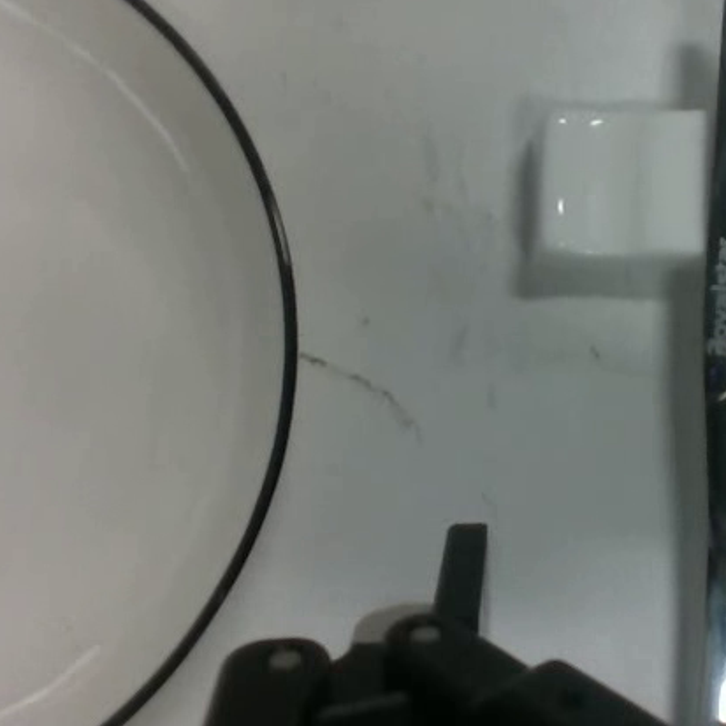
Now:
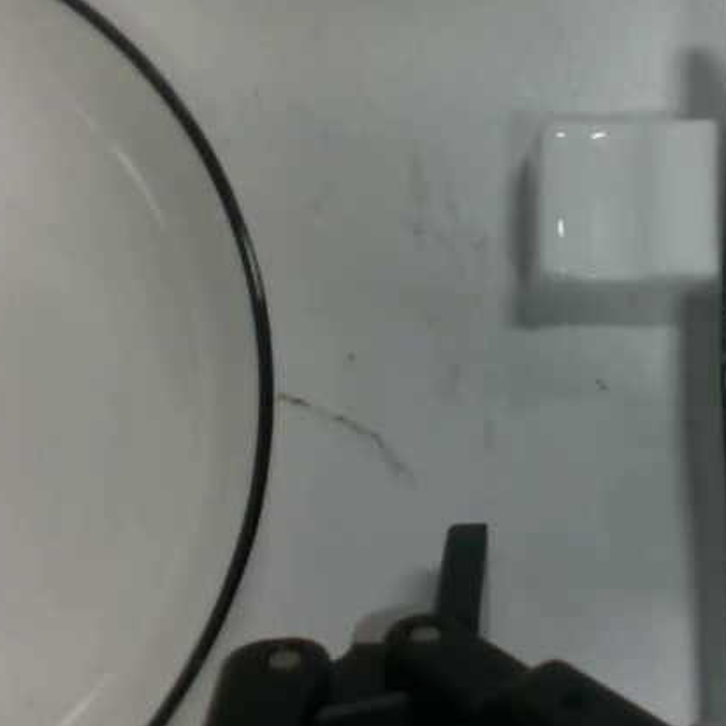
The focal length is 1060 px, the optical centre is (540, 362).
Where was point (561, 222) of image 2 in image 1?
[561, 201]
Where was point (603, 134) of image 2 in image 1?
[601, 121]
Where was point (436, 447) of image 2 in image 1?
[442, 406]
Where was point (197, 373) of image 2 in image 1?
[225, 333]
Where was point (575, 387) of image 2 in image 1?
[571, 354]
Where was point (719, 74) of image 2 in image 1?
[710, 68]
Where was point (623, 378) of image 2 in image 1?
[615, 347]
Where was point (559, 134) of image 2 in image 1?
[561, 120]
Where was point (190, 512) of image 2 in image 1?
[217, 459]
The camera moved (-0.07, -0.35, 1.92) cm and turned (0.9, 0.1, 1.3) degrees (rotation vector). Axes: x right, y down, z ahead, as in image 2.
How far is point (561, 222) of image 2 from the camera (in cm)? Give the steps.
Match in image 1: (561, 201)
Lens distortion: small
With the camera's turn undone = (561, 201) rotated by (-0.9, -0.1, -1.3) degrees = (556, 218)
Shift in x = 556 - 561 = -5 px, too small to triangulate
Depth ~ 20.0 cm
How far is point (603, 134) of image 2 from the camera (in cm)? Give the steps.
Match in image 1: (601, 121)
Lens distortion: small
With the camera's turn undone = (601, 121) rotated by (-0.9, -0.1, -1.3) degrees = (594, 137)
Shift in x = 594 - 603 = -9 px, too small to triangulate
Depth ~ 20.3 cm
